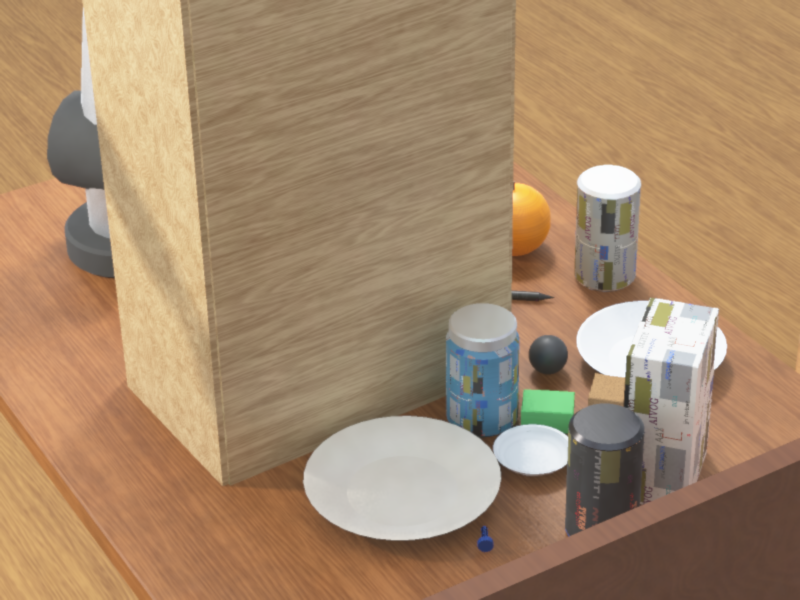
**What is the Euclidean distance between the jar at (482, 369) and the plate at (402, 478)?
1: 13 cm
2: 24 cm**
1

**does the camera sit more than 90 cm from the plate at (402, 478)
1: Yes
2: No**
1

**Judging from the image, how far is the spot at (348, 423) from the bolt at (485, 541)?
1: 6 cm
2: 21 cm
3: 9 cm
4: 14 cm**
2

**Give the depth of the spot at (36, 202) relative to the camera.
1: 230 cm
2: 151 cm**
1

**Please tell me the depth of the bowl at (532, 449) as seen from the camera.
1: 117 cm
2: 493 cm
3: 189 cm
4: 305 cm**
3

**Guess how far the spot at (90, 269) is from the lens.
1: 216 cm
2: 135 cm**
1

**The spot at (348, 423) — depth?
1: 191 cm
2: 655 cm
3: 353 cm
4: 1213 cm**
1

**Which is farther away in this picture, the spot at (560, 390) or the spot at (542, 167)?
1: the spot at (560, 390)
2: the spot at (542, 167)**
2

